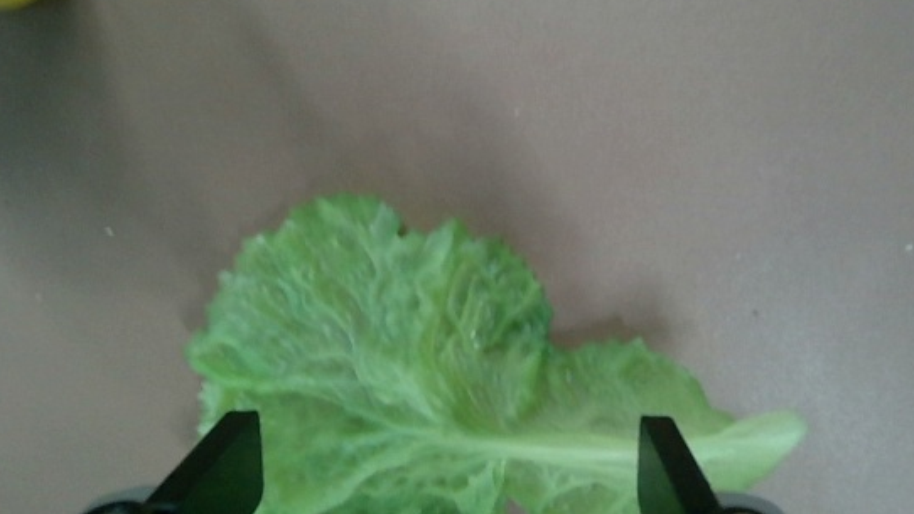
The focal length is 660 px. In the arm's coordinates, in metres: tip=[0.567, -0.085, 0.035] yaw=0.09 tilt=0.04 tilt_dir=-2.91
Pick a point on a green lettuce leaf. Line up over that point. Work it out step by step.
Green lettuce leaf: at (398, 366)
Going straight down, the gripper lands at: (463, 386)
Error right in the picture ≈ -0.018 m
Error up in the picture ≈ 0.007 m
Picture right, in the arm's axes = (cos(yaw), sin(yaw)) = (cos(0.09), sin(0.09)) = (0.996, 0.090)
Picture up, in the arm's axes = (-sin(yaw), cos(yaw)) = (-0.090, 0.996)
Move = error right × picture right + error up × picture up = -0.018 × (0.996, 0.090) + 0.007 × (-0.090, 0.996) = (-0.019, 0.005) m
Goal = tip + move = (0.567, -0.085) + (-0.019, 0.005) = (0.548, -0.080) m
Distance to move = √((-0.019)² + 0.005²) = 0.01965 m
Lined up to begin with (within 0.02 m)? 0.01965 < 0.02, so yes
